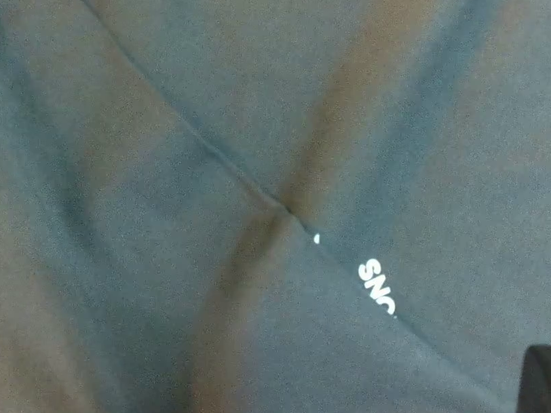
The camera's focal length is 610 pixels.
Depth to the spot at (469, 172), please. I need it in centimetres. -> About 24.6 centimeters from the camera.
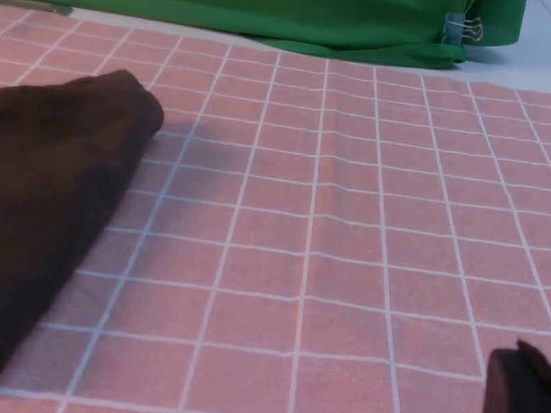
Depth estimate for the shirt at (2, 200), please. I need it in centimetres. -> Depth: 34.9 centimeters.
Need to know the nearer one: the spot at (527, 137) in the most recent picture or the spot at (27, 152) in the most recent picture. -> Closer: the spot at (27, 152) in the most recent picture
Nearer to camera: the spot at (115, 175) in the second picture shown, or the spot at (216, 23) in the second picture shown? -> The closer one is the spot at (115, 175) in the second picture shown.
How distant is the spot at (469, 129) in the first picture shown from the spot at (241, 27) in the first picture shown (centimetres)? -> Close to 9.9 centimeters.
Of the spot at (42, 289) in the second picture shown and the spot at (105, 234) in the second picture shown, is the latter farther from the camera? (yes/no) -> Yes
